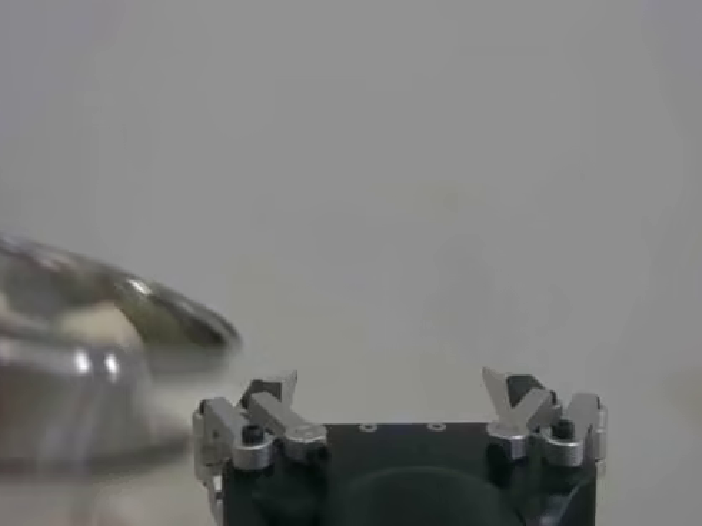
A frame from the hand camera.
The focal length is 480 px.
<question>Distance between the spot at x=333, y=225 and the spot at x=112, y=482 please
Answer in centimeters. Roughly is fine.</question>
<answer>45 centimeters</answer>
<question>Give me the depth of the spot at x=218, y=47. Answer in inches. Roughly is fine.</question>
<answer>30 inches</answer>
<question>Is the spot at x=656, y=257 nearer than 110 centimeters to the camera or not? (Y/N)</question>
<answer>Y</answer>
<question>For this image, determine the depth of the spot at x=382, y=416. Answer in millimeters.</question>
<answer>598 millimeters</answer>
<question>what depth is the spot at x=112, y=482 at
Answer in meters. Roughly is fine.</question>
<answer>0.26 meters</answer>
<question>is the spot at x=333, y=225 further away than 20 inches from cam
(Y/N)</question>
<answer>Y</answer>
